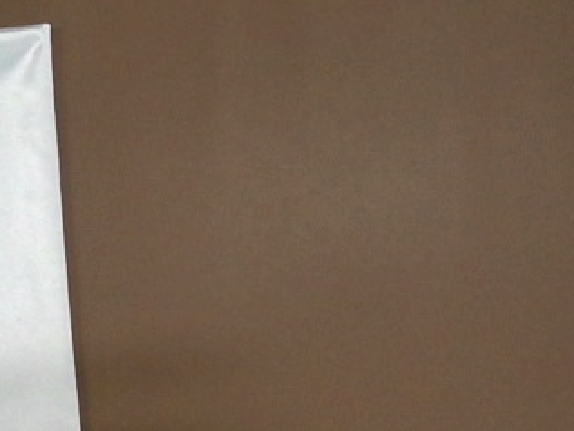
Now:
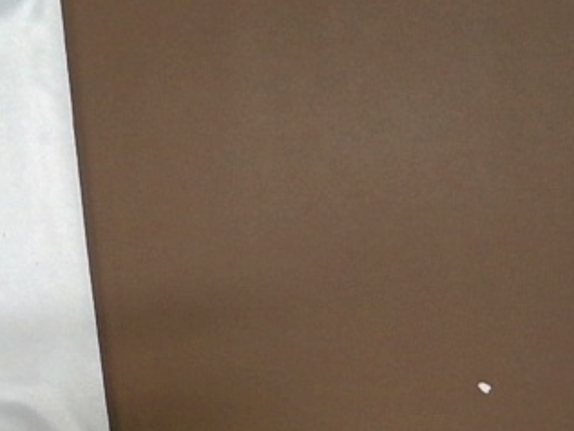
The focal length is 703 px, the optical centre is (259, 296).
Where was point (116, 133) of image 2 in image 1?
[101, 193]
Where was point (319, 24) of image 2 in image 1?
[298, 95]
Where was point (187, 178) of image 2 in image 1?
[169, 238]
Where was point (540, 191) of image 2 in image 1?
[508, 255]
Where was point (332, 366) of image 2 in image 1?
[308, 423]
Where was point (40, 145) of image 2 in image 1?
[26, 203]
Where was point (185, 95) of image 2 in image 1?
[169, 158]
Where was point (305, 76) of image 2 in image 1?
[284, 143]
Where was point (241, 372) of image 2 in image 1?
[219, 428]
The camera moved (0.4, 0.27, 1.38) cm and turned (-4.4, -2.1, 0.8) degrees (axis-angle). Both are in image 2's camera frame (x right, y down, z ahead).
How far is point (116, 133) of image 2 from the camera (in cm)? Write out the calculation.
Match in image 1: (101, 193)
Lens distortion: small
With the camera's turn undone = (101, 193) rotated by (4.4, 2.1, -0.8) degrees = (124, 140)
Disparity in x = 124 - 116 = 8 px, too small to triangulate
Estimated depth ≈ 53.5 cm
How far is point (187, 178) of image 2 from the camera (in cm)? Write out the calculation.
Match in image 1: (169, 238)
Lens distortion: small
With the camera's turn undone = (169, 238) rotated by (4.4, 2.1, -0.8) degrees = (193, 185)
Disparity in y = 185 - 178 = 7 px, too small to triangulate
Estimated depth ≈ 54.0 cm
